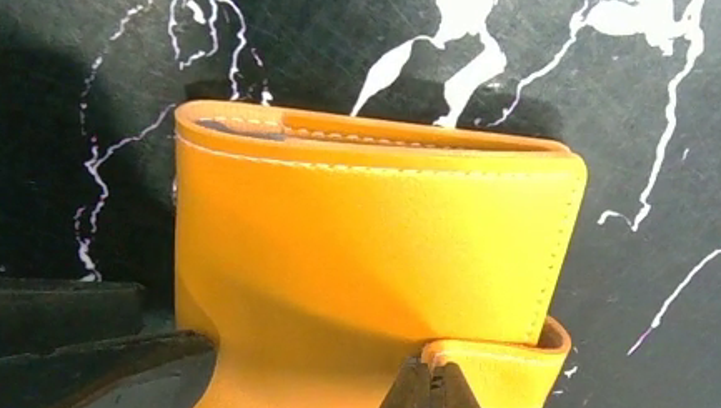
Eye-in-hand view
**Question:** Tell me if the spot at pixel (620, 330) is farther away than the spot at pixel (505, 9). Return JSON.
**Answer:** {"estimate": true}

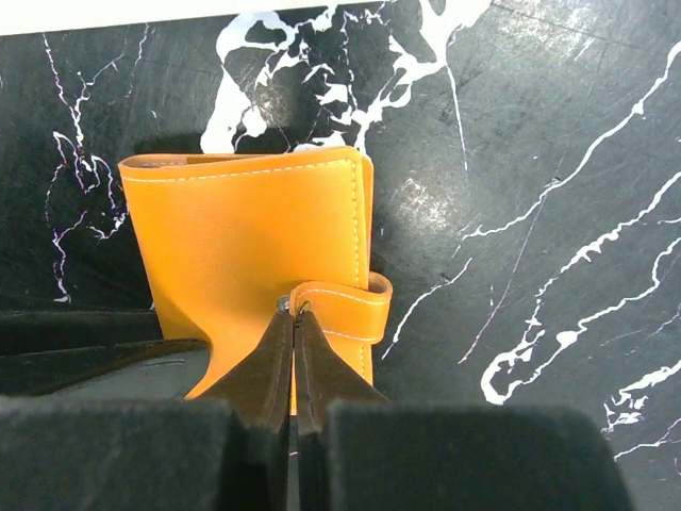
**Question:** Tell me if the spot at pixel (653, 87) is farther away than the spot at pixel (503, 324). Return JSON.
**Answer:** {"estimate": false}

